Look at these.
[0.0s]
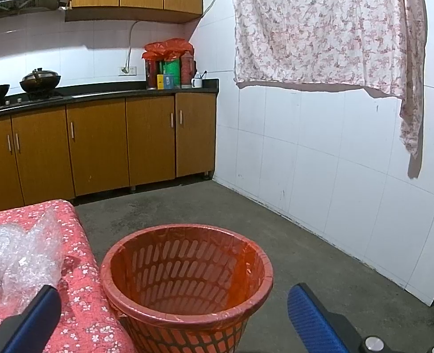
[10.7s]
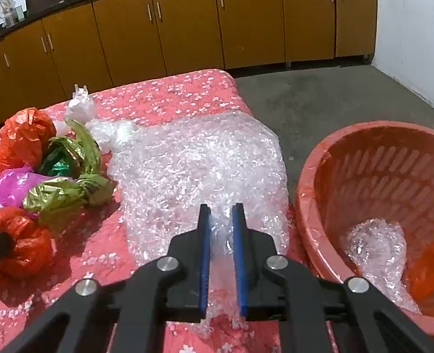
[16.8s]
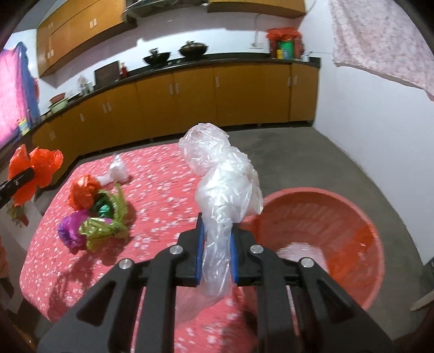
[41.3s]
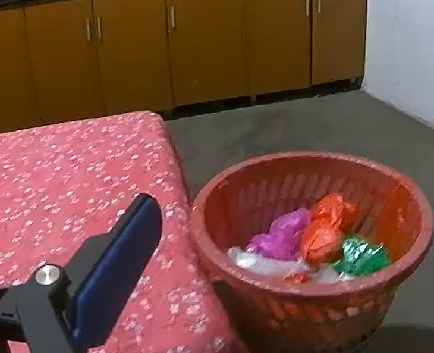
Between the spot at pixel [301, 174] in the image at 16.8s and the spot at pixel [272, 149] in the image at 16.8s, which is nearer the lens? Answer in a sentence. I'd say the spot at pixel [301, 174] in the image at 16.8s.
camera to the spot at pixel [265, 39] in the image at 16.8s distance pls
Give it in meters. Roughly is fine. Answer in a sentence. The camera is 1.5 metres from the spot at pixel [265, 39] in the image at 16.8s.
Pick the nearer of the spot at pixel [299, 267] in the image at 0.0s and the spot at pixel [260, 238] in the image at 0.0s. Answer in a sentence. The spot at pixel [299, 267] in the image at 0.0s is the nearer one.
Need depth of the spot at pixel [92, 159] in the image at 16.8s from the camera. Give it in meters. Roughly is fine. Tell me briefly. Maybe 1.6 metres.
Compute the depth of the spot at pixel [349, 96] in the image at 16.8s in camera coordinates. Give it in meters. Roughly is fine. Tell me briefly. Somewhere near 1.0 metres.
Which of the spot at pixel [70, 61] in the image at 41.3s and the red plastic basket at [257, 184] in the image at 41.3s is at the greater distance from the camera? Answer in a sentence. The spot at pixel [70, 61] in the image at 41.3s is the farther one.
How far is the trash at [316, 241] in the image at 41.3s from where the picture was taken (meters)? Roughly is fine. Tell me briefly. 0.5 metres.
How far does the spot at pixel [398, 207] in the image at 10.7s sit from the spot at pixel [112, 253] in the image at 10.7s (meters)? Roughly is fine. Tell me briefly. Looks like 0.4 metres.
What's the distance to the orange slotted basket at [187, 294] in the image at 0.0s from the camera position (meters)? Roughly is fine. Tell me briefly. Close to 0.6 metres.
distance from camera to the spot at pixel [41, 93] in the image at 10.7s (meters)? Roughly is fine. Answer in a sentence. The camera is 1.6 metres from the spot at pixel [41, 93] in the image at 10.7s.
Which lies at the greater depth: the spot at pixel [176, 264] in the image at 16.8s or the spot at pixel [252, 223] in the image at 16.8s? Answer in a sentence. The spot at pixel [252, 223] in the image at 16.8s is the farther one.
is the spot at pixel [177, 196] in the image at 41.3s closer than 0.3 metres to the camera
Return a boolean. false
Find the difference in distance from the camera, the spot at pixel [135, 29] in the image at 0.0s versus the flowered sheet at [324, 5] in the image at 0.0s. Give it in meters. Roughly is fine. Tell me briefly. Roughly 1.0 metres.
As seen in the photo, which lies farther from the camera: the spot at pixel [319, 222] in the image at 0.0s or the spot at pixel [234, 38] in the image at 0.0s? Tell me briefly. The spot at pixel [234, 38] in the image at 0.0s.
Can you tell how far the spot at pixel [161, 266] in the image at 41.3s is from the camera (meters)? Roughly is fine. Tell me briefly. 0.4 metres from the camera.
